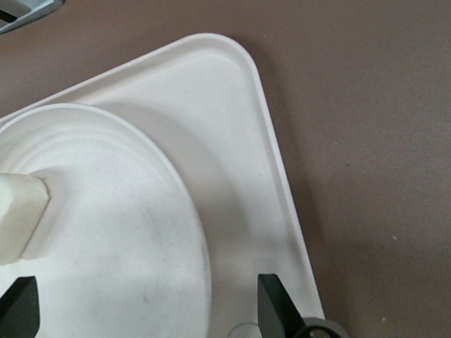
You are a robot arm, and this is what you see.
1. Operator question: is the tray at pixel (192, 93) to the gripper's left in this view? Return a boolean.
False
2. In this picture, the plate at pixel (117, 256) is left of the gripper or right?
Left
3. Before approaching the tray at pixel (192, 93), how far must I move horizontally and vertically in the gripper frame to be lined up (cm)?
Right 2.2 centimetres; up 8.2 centimetres
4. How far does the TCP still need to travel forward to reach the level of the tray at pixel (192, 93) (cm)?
6.6 centimetres
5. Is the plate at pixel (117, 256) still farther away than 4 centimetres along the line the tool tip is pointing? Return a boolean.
True
